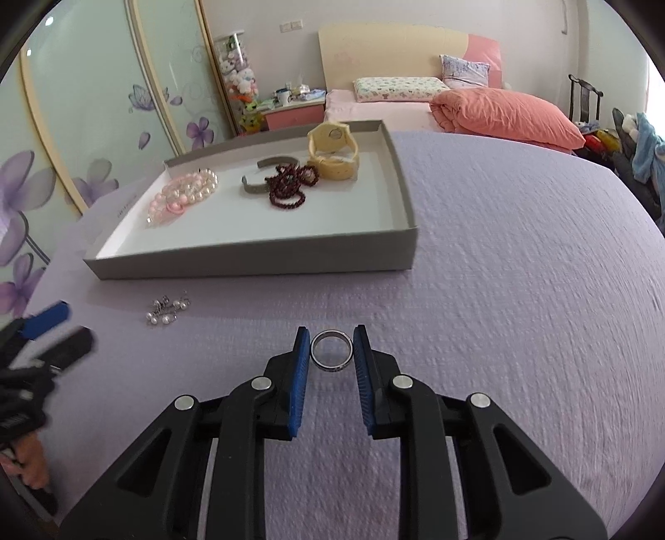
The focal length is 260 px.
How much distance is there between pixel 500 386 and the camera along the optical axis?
104mm

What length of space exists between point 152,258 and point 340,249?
0.145m

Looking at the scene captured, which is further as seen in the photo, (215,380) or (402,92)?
(402,92)

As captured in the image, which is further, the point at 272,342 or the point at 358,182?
the point at 358,182

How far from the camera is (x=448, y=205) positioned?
200mm

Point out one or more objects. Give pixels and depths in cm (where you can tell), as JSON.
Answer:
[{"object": "yellow watch", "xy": [334, 151]}, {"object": "ring", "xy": [332, 354]}, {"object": "cloth", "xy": [519, 290], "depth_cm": 13.7}, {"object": "bangle", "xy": [265, 176]}]

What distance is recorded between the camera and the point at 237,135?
2001mm

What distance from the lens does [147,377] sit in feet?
0.431

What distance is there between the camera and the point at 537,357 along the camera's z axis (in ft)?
0.353

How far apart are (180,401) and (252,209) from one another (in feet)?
0.637

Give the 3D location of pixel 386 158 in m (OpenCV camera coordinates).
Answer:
(0.056, -0.114, 0.242)

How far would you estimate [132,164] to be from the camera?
0.940m

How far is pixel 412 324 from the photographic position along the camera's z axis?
0.138 metres

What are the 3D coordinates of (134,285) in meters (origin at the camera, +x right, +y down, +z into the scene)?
(-0.187, 0.015, 0.190)

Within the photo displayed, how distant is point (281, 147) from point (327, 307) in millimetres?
235

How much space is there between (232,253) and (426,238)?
0.135 metres

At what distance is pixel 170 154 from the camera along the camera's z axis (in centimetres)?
122.2

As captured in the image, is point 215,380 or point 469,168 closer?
point 215,380
